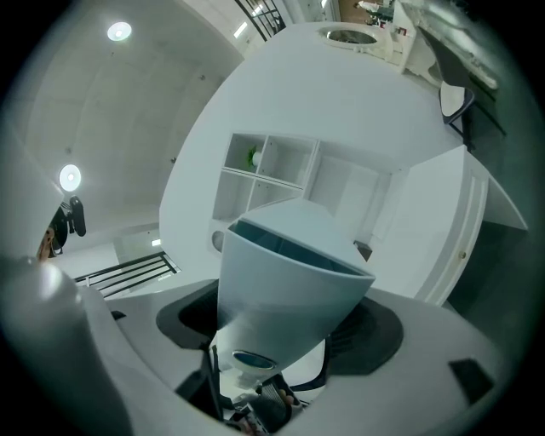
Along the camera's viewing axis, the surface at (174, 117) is 8.2 feet out.
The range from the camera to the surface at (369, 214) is 2.4 feet.
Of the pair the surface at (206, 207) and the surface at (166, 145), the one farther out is the surface at (166, 145).
